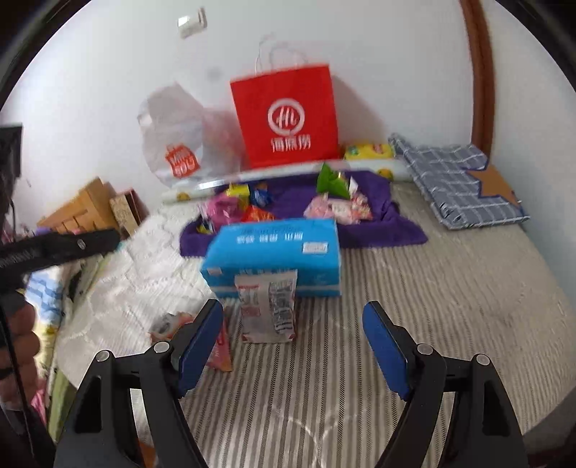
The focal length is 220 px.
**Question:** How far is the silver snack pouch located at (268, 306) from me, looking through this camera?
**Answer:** 21.2 cm

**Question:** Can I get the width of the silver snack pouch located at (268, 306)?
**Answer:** 5.6 cm

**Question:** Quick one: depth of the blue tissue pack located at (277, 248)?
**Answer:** 24.2 cm

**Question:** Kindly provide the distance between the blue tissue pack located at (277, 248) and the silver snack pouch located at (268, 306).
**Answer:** 6.4 cm

